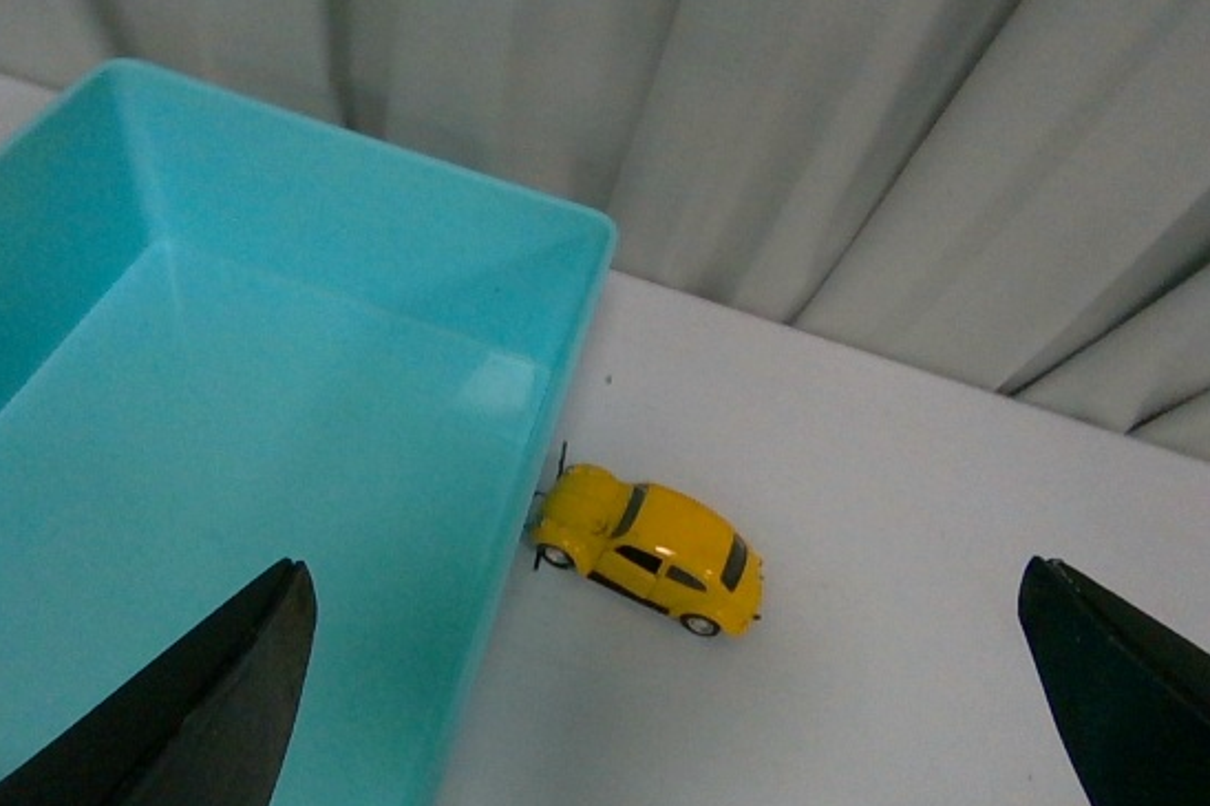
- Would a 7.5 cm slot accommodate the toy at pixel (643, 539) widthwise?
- Yes
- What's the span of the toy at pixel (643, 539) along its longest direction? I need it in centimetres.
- 10.5 cm
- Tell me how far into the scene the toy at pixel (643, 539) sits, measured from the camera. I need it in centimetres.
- 37.8 cm
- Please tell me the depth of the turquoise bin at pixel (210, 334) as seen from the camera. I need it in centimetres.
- 43.9 cm
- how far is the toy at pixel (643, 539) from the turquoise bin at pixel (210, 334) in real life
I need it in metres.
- 0.238 m
